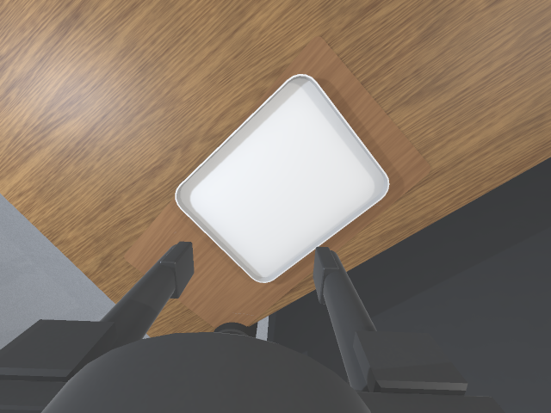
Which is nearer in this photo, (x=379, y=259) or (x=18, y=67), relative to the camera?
(x=18, y=67)

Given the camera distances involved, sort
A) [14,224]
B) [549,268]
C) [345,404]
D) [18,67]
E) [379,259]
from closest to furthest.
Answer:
[345,404] → [18,67] → [549,268] → [379,259] → [14,224]

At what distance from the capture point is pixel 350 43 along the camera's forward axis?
0.328m

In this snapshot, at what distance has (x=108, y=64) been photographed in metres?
0.345

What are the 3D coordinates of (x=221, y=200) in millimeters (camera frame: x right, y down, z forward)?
(-91, -11, 394)

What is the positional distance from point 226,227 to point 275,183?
0.116 m

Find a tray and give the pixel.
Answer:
(283, 181)

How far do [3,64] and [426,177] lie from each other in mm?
675

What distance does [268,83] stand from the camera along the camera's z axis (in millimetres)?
346

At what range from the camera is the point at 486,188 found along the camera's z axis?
38.1cm

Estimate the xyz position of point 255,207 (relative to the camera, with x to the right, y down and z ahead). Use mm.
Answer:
(-34, 2, 396)

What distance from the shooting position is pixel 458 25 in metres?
0.319

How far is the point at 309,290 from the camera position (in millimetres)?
446

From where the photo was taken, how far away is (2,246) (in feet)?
4.489

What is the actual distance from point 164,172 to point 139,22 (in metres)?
0.212

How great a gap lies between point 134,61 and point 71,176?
22.1 centimetres

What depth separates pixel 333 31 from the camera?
12.78 inches

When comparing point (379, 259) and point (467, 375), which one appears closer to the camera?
point (467, 375)
